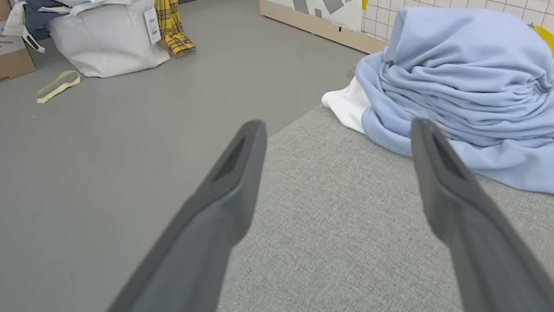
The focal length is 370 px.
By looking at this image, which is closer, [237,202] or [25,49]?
[237,202]

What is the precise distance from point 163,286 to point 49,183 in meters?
0.981

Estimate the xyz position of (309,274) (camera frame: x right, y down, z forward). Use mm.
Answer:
(22, 76, 249)

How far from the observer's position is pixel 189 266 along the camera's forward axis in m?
0.072

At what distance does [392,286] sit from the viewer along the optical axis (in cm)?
23.5

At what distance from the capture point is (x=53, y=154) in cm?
99.0

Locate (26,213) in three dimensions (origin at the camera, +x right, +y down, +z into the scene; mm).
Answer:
(-525, 117, 847)

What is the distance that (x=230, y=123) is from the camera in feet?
3.399

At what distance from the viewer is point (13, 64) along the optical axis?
49.91 inches

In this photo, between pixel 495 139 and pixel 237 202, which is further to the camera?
pixel 495 139

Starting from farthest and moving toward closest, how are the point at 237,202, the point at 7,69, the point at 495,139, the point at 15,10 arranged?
1. the point at 7,69
2. the point at 15,10
3. the point at 495,139
4. the point at 237,202

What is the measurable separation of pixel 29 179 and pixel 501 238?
1062mm

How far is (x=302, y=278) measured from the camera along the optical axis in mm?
247

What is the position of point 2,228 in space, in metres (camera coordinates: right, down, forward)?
(-0.555, 0.144, 0.822)

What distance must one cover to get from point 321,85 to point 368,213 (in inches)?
36.16

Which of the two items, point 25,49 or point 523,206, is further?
point 25,49

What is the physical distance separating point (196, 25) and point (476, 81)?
152.4 cm

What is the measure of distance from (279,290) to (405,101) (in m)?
0.193

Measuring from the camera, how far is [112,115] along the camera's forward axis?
3.635ft

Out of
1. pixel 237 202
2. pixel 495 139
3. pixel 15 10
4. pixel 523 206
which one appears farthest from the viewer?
pixel 15 10

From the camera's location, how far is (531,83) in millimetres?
299

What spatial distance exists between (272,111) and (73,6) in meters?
0.634

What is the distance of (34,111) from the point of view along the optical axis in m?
1.153
